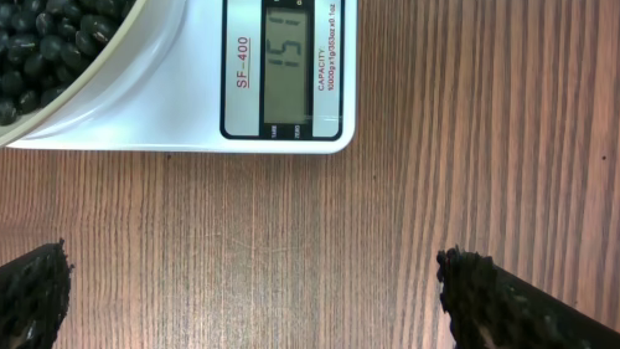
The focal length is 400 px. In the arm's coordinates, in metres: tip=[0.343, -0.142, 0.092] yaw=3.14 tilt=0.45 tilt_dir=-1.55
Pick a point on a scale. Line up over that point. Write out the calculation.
Scale: pixel (190, 88)
Going straight down, the gripper lands at: (265, 193)
Error right in the picture ≈ -0.033 m
Error up in the picture ≈ 0.049 m
Picture right, in the arm's axes = (cos(yaw), sin(yaw)) = (cos(3.14), sin(3.14)) = (-1.000, 0.002)
Picture up, in the arm's axes = (-sin(yaw), cos(yaw)) = (-0.002, -1.000)
Move = error right × picture right + error up × picture up = -0.033 × (-1.000, 0.002) + 0.049 × (-0.002, -1.000) = (0.033, -0.049) m
New position = tip + move = (0.343, -0.142) + (0.033, -0.049) = (0.376, -0.191) m
Length of the move = √(0.033² + (-0.049)²) = 0.059 m
Lined up to begin with (within 0.02 m)? 0.059 ≥ 0.02, so no
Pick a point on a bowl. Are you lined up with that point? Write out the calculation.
Bowl: pixel (104, 70)
Going straight down, the gripper lands at: (265, 193)
Error right in the picture ≈ -0.039 m
Error up in the picture ≈ 0.047 m
Picture right, in the arm's axes = (cos(yaw), sin(yaw)) = (cos(3.14), sin(3.14)) = (-1.000, 0.002)
Picture up, in the arm's axes = (-sin(yaw), cos(yaw)) = (-0.002, -1.000)
Move = error right × picture right + error up × picture up = -0.039 × (-1.000, 0.002) + 0.047 × (-0.002, -1.000) = (0.039, -0.047) m
New position = tip + move = (0.343, -0.142) + (0.039, -0.047) = (0.382, -0.189) m
Length of the move = √(0.039² + (-0.047)²) = 0.061 m
Lined up (within 0.02 m)? 0.061 ≥ 0.02, so no
